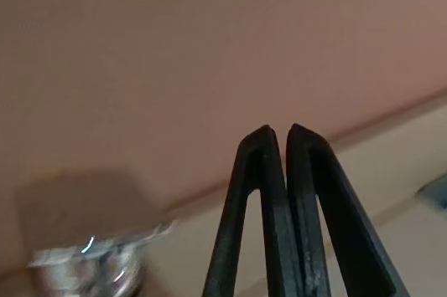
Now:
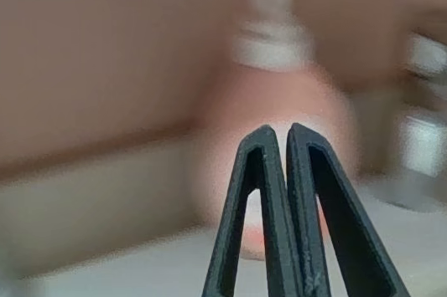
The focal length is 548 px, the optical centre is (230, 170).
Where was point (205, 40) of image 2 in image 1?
out of view
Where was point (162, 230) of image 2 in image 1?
out of view
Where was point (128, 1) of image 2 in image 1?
out of view
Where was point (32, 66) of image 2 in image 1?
out of view
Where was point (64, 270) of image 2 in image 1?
out of view
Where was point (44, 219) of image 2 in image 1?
out of view
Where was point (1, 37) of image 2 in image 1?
out of view
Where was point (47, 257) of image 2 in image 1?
out of view
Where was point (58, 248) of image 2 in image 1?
out of view
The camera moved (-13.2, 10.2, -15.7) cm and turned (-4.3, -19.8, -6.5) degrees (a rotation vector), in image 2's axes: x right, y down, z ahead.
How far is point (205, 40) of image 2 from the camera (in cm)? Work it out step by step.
Match in image 1: out of view, so can't triangulate
Depth by eye ~ 38.1 cm
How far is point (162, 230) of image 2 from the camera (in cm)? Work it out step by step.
Match in image 1: out of view, so can't triangulate
Depth by eye ~ 45.1 cm
